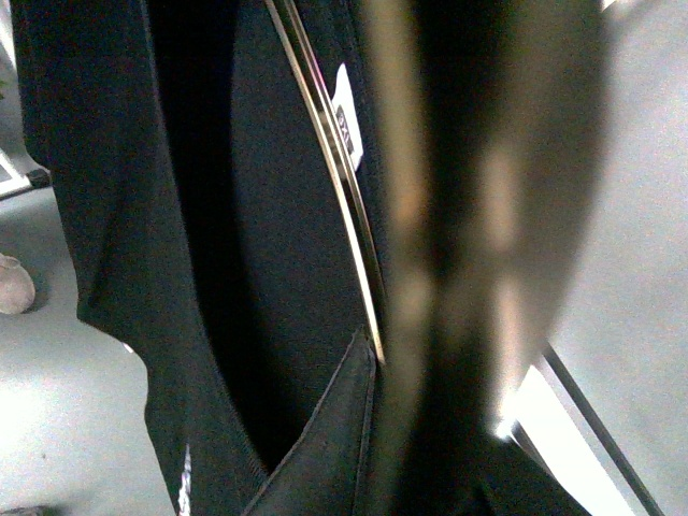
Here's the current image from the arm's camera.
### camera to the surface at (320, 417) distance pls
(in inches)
About 2.8 in from the camera.

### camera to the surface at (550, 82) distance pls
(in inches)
About 5.8 in from the camera.

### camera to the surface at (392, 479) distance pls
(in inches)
About 3.1 in from the camera.

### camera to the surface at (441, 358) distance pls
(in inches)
About 3.8 in from the camera.

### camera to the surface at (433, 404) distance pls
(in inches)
About 2.9 in from the camera.

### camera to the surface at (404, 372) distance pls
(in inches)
About 3.5 in from the camera.

